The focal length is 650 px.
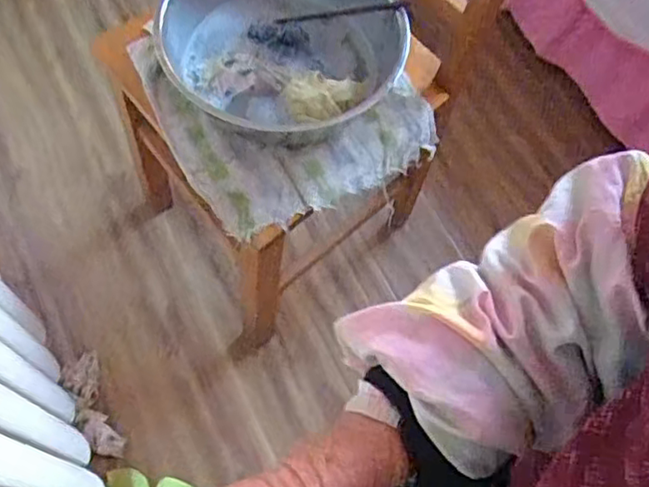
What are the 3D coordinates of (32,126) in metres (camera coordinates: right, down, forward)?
(-0.622, -0.251, 1.394)

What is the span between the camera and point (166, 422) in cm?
113.3

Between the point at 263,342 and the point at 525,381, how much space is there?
918 mm

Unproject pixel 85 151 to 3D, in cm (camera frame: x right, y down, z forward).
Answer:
(-50.1, -19.4, 137.0)

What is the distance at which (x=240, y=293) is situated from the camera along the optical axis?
1.265 m

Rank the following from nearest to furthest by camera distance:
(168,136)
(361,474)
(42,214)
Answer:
(361,474)
(168,136)
(42,214)

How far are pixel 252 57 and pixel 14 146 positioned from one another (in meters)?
0.723

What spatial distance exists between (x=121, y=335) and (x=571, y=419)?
104.3 cm

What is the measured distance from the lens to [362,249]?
1.301 metres

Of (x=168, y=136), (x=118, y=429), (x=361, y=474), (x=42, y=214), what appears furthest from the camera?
(x=42, y=214)

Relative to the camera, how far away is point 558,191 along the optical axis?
0.318 metres

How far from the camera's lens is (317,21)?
2.921 feet

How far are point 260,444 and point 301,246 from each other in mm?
360

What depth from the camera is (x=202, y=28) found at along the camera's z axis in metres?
0.885

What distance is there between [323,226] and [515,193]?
52.3cm

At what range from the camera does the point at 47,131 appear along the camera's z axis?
138.5 centimetres

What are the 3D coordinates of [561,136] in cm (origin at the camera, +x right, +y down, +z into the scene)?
(48.6, -22.1, 134.1)

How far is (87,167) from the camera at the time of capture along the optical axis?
1355mm

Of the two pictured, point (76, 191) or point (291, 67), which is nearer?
point (291, 67)

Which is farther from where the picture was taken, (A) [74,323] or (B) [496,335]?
(A) [74,323]

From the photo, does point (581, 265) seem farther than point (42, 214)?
No

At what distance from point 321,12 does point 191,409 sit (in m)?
0.698

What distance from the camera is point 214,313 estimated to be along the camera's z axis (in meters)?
1.229
